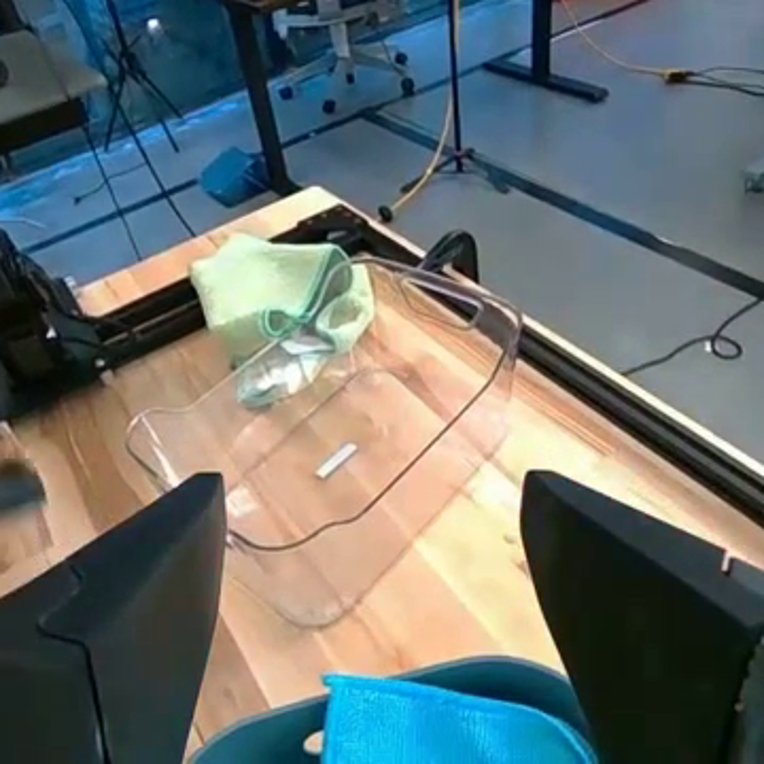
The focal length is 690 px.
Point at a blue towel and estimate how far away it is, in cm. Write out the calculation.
Location: (397, 722)
Edges: (325, 719), (557, 719)
Size in the image = 557 − 325 = 232 px
True size ≈ 9.2 cm
Depth = focal length × true size ÷ size in the image = 690 × 9.2 ÷ 232 = 27.4 cm
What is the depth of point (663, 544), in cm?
7.9
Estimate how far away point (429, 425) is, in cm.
56.2
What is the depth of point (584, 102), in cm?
298.4
